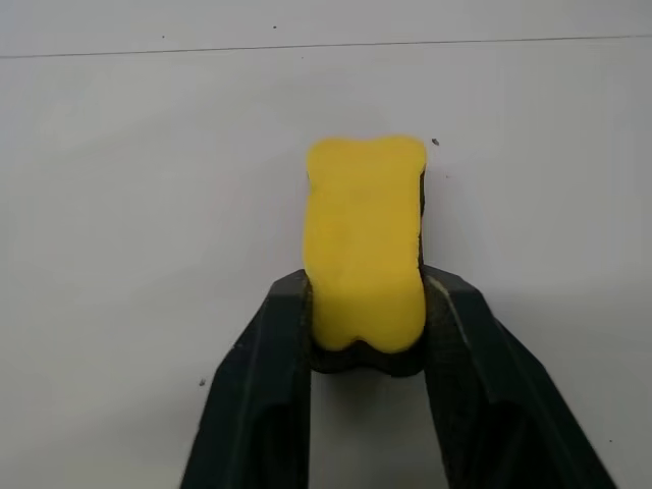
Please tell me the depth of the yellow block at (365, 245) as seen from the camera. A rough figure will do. Roughly 0.09 m.
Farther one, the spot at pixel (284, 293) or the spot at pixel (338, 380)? The spot at pixel (338, 380).
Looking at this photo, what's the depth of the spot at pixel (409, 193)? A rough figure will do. Roughly 0.10 m.
